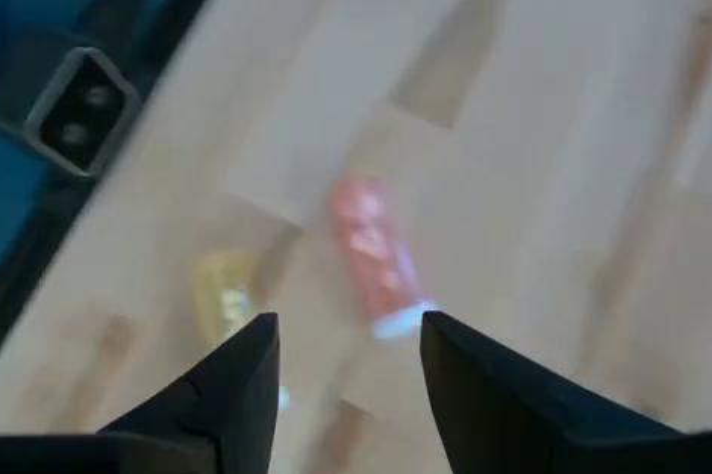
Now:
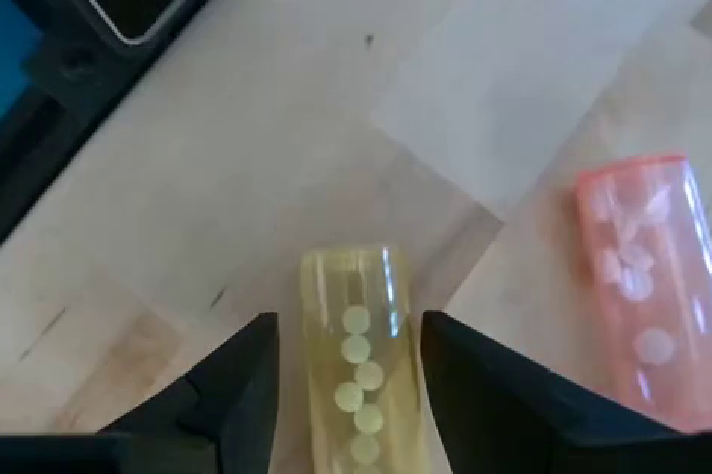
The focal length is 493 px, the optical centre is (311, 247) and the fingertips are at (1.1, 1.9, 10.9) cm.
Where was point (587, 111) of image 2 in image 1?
[341, 160]
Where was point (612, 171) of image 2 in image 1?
[347, 190]
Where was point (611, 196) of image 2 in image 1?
[348, 205]
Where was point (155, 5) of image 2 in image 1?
[93, 152]
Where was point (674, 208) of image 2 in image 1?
[382, 207]
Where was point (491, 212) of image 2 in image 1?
[296, 226]
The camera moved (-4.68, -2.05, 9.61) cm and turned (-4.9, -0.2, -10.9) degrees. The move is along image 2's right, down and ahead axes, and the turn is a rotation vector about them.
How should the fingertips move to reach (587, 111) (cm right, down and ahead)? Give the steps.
Match in image 1: (341, 160)
Lens distortion: small
With the camera's turn undone = (341, 160) rotated by (4.9, 0.2, 10.9) degrees = (364, 124)
Shift in x = 364 - 587 = -223 px
Pixels from centre = 364 - 311 = 53 px
Depth = (focal length × move right - pixels from centre × move ahead) / shift = (493 × (-4.68) - 53 × 9.61) / (-223) = (-2307.24 - 509.33) / (-223) = -2816.57 / (-223) = 12.6 cm
Right of the camera = (x - centre x) × depth / focal length = (587 - 311) × 12.6 / 493 = 7.1 cm
Down from the camera = (y - centre y) × depth / focal length = (111 - 247) × 12.6 / 493 = -3.5 cm
From the fingertips = (right, down, depth) - fingertips = (7.1, -3.5, 12.6) - (1.1, 1.9, 10.9) = (6.0, -5.4, 1.7) cm
Between the fingers? no
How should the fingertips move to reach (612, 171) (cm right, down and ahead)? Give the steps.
Match in image 1: (347, 190)
Lens distortion: small
With the camera's turn undone = (347, 190) rotated by (4.9, 0.2, 10.9) degrees = (364, 155)
Shift in x = 364 - 612 = -248 px
Pixels from centre = 364 - 311 = 53 px
Depth = (focal length × move right - pixels from centre × move ahead) / shift = (493 × (-4.68) - 53 × 9.61) / (-248) = (-2307.24 - 509.33) / (-248) = -2816.57 / (-248) = 11.4 cm
Right of the camera = (x - centre x) × depth / focal length = (612 - 311) × 11.4 / 493 = 7.0 cm
Down from the camera = (y - centre y) × depth / focal length = (171 - 247) × 11.4 / 493 = -1.8 cm
From the fingertips = (right, down, depth) - fingertips = (7.0, -1.8, 11.4) - (1.1, 1.9, 10.9) = (5.9, -3.7, 0.5) cm
Between the fingers? no
